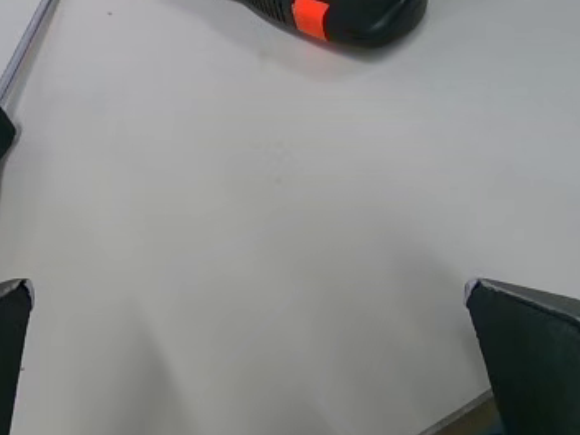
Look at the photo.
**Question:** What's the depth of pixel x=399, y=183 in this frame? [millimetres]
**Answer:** Maybe 159 mm.

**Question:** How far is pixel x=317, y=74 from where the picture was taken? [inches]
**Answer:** Maybe 7.3 in.

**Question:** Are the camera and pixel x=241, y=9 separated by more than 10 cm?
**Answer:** Yes.

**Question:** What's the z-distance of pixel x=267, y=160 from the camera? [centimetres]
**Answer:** Roughly 17.3 cm.

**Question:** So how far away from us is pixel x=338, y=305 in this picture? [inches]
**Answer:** Approximately 5.5 in.

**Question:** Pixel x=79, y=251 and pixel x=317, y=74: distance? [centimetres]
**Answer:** approx 8.1 cm

